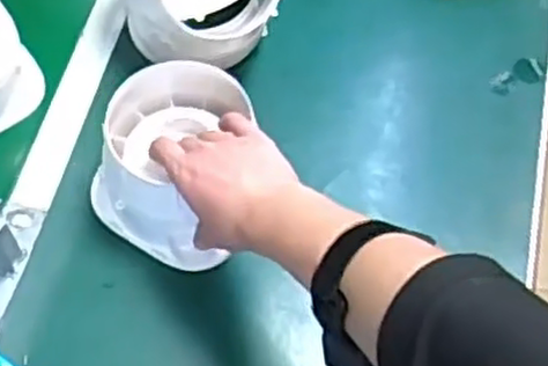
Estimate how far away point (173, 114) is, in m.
0.61
